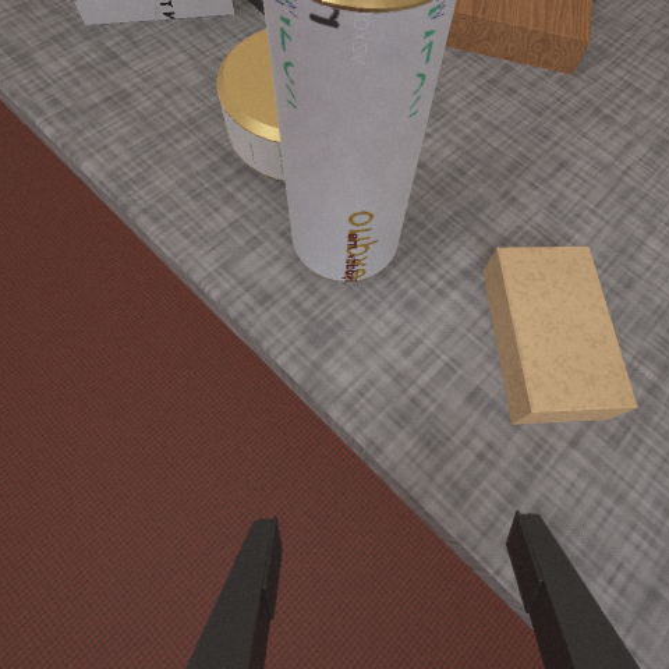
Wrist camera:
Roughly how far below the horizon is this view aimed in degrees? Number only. 67
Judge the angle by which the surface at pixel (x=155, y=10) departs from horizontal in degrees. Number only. 90
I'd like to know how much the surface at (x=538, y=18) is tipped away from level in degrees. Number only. 0
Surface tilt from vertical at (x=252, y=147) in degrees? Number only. 0
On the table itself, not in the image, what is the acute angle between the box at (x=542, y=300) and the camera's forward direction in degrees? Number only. 4
